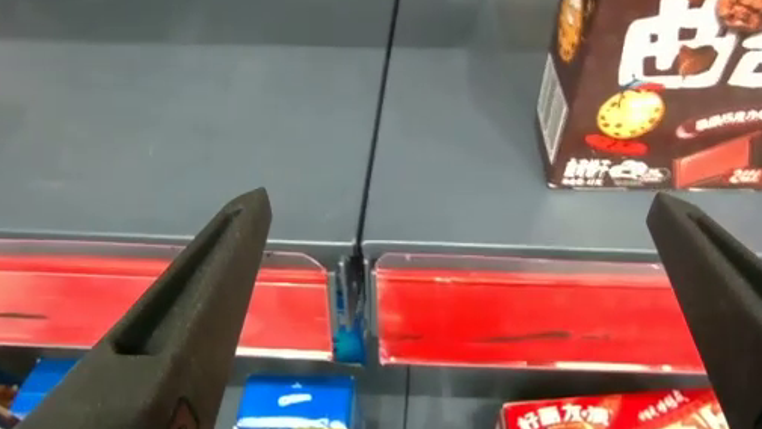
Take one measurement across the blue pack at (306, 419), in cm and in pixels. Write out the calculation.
Physical size: about 9.6 cm
Edge pixels: (237, 418), (350, 420)
Size in the image = sqrt((350 - 237)^2 + (420 - 418)^2) = 113 px
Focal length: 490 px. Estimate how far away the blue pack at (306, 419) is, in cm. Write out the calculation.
Depth = focal length * physical size / size in the image = 490 * 9.6 / 113 = 41.6 cm
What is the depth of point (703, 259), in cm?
9.8
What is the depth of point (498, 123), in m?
0.224
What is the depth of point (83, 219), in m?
0.192
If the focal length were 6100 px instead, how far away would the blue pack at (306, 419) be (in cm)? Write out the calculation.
Depth = focal length * physical size / size in the image = 6100 * 9.6 / 113 = 518.2 cm
